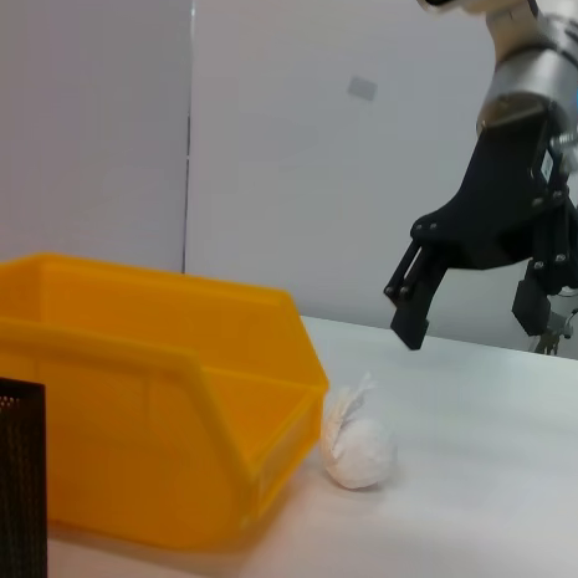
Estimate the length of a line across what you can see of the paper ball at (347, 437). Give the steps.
Physical size ≈ 4.2 cm
Edge pixels: (321, 447), (382, 425)
Size in the image = sqrt((382 - 321)^2 + (447 - 425)^2) = 65 px
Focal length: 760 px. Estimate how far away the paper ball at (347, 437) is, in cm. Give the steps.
Distance = focal length * physical size / size in the image = 760 * 4.2 / 65 = 49.1 cm
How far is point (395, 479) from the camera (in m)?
0.53
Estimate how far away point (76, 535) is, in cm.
42.3
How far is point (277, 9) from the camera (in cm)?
83.9
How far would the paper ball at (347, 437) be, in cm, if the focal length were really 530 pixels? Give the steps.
Distance = focal length * physical size / size in the image = 530 * 4.2 / 65 = 34.2 cm
